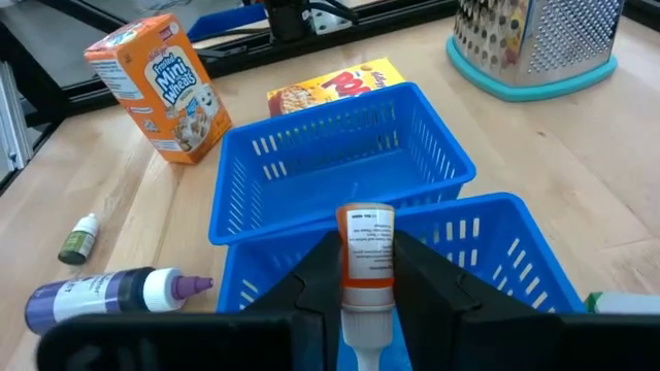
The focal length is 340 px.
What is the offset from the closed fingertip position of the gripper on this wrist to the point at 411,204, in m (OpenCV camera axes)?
(0.033, -0.009, 0.074)

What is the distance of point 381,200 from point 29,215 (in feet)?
1.23

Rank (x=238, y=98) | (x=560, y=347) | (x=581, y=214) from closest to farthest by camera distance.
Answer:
(x=560, y=347)
(x=581, y=214)
(x=238, y=98)

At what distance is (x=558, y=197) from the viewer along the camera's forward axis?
222 mm

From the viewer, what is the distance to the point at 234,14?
6.679 ft

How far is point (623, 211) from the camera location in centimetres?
20.5

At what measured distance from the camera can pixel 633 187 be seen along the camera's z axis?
0.21 metres

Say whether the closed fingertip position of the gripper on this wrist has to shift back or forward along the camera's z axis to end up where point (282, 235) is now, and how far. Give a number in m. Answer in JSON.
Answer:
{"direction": "forward", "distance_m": 0.068}

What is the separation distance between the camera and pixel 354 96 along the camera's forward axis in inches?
10.11

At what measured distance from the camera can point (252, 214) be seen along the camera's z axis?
9.70 inches

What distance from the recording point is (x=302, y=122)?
26.3 cm

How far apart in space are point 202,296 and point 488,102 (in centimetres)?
29.1

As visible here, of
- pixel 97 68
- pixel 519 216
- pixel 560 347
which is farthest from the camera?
pixel 97 68

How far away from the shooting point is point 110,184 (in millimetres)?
343

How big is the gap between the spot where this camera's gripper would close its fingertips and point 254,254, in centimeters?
9.3

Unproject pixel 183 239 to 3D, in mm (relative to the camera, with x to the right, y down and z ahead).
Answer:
(-121, 43, 270)

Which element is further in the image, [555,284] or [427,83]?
[427,83]

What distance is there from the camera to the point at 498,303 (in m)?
0.06

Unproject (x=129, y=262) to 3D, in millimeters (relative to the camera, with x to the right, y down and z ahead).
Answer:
(-163, 60, 264)

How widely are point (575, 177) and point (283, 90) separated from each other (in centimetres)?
24.7

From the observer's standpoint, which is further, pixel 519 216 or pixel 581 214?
pixel 581 214

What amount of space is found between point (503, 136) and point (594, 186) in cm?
7.4

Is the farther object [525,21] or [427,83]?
[427,83]

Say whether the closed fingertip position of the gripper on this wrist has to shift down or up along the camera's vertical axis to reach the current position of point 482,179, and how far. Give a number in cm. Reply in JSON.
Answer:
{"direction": "up", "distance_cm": 2.4}

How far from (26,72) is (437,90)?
52.4cm

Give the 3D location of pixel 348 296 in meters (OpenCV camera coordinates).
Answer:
(0.005, 0.031, 0.096)

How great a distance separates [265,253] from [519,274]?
12.9cm
